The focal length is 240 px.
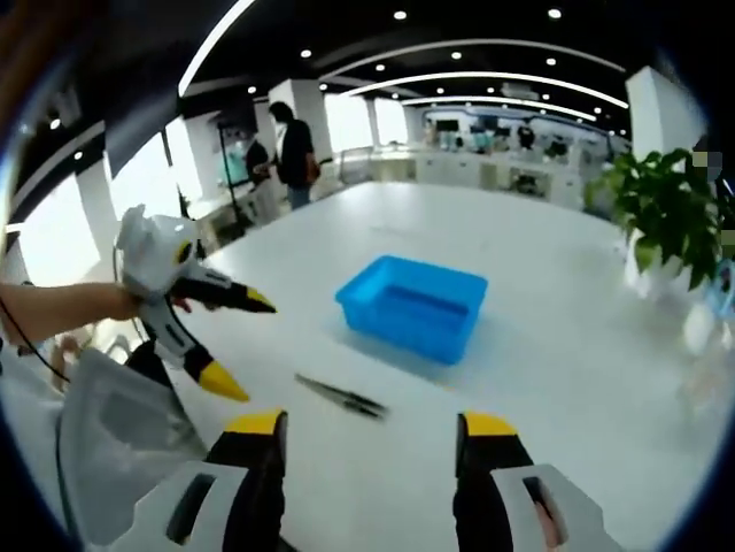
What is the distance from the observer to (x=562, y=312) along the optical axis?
0.290 m

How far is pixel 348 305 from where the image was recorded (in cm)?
30.2

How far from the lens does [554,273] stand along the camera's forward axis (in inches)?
14.64

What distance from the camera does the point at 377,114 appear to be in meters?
4.417

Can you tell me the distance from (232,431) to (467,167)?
2.618m

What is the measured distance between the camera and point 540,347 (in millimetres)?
251

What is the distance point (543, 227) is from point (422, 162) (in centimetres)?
220.5

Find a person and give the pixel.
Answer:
[300,155]

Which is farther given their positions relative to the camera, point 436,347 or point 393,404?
point 436,347

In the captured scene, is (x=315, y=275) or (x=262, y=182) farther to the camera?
(x=262, y=182)

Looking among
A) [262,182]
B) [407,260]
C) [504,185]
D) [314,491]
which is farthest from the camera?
[504,185]

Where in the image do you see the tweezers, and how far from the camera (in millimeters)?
(341, 398), 244 millimeters

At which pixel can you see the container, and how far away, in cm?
(414, 304), 35.3 cm

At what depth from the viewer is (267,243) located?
2.192 feet

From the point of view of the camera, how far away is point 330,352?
0.985 ft

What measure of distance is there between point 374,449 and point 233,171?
80.05 inches

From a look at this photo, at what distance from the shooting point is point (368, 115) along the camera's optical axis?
4289mm

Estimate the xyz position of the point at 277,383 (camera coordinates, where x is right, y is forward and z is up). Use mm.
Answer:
(-113, 266, -110)

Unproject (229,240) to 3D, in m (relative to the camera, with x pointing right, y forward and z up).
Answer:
(-1.547, 2.297, 0.569)

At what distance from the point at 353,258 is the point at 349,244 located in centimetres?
7.5
